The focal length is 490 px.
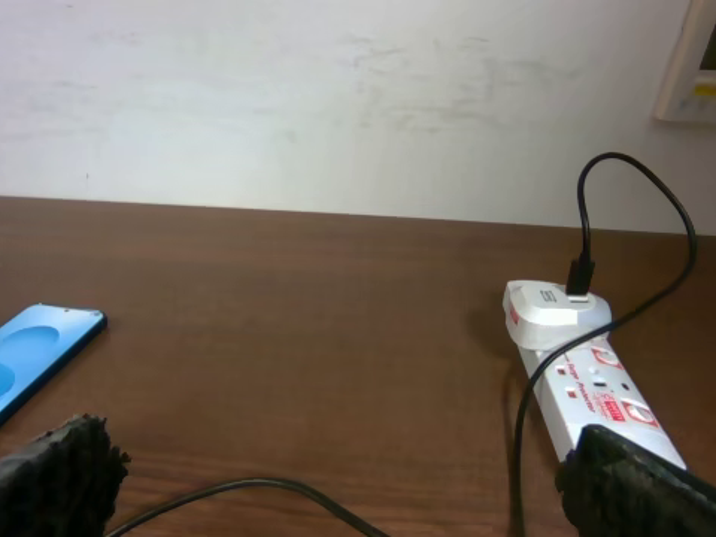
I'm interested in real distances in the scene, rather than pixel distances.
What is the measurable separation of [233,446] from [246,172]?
1.291 feet

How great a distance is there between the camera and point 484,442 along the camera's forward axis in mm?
315

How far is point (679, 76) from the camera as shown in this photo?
0.528m

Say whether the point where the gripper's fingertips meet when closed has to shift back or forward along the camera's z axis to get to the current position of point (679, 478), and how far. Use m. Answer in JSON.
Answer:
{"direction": "back", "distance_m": 0.025}

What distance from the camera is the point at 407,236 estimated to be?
58.4cm

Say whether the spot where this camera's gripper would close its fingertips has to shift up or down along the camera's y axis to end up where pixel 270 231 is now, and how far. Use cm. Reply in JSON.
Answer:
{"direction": "up", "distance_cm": 7.8}

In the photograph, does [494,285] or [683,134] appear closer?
[494,285]

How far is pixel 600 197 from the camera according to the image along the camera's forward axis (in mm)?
616

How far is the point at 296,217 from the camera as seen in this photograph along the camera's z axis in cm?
61.7

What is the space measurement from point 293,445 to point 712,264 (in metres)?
0.530

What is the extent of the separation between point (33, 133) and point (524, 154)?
0.608 metres

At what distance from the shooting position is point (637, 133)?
0.575m

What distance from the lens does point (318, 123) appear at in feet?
1.899

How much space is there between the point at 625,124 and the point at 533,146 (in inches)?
4.18

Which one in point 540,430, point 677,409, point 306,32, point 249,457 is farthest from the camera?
point 306,32

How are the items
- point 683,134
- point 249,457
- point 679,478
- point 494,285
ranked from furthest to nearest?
point 683,134 → point 494,285 → point 249,457 → point 679,478

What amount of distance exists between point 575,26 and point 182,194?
0.501 meters

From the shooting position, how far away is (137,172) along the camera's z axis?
612mm

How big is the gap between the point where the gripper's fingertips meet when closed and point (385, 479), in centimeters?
21.1

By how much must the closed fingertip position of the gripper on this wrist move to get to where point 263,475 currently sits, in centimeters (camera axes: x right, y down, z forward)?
(-5.3, 8.7, 18.8)

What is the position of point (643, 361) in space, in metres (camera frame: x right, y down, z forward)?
(0.232, 0.076, 0.397)

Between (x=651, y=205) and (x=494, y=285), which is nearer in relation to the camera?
(x=494, y=285)

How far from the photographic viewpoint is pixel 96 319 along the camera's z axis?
39.1 cm

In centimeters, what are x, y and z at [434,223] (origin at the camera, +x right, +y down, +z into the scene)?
(9.8, -5.8, 62.4)

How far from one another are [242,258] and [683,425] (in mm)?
408

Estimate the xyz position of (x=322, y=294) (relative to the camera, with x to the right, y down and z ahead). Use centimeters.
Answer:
(-3.3, 2.5, 45.9)

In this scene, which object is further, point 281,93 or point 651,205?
point 651,205
